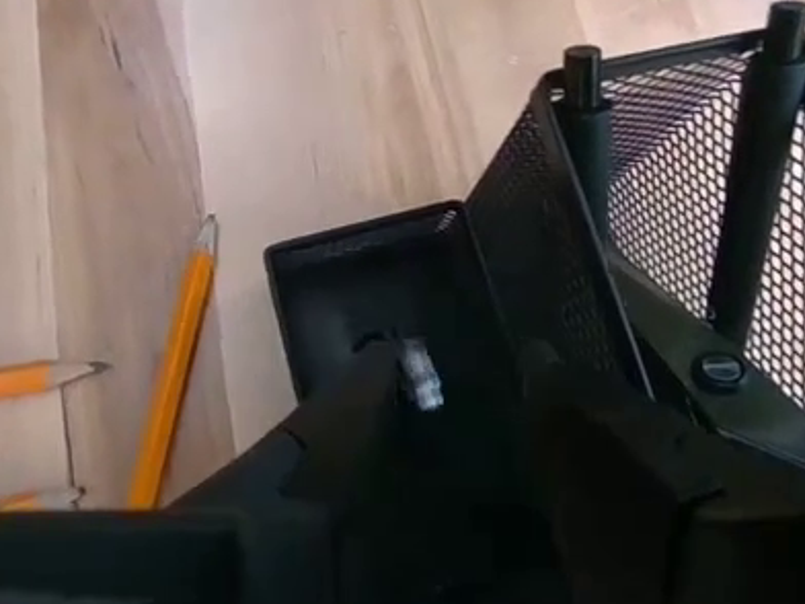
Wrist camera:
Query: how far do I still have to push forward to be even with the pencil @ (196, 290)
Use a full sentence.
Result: The forward distance from the fingertips along the approach axis to the pencil @ (196, 290) is 8 centimetres.
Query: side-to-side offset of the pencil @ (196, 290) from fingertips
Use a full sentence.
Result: To line the gripper up with the pencil @ (196, 290), it needs to move 7 centimetres left.
